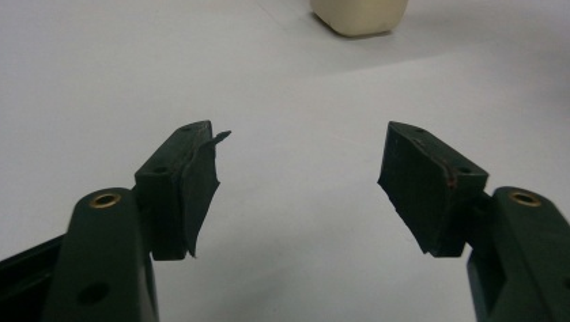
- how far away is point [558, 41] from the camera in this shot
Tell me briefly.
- The scene depth at point [558, 41] is 34.0 centimeters.
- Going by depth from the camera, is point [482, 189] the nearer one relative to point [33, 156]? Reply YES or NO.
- YES
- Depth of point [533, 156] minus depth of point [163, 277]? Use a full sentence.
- The camera's distance to point [533, 156] is greater than its distance to point [163, 277] by 7.8 centimeters.
